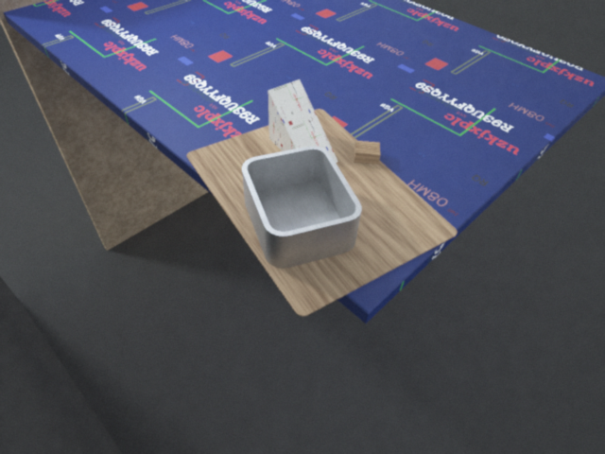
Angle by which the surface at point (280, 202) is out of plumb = 90°
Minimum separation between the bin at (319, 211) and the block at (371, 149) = 74 millimetres
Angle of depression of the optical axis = 48°
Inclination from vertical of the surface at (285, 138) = 1°
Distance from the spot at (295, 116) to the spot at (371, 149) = 137 millimetres
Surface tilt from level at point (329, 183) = 90°
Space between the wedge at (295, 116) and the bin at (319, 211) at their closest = 9 millimetres
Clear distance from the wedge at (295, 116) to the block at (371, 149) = 26 millimetres
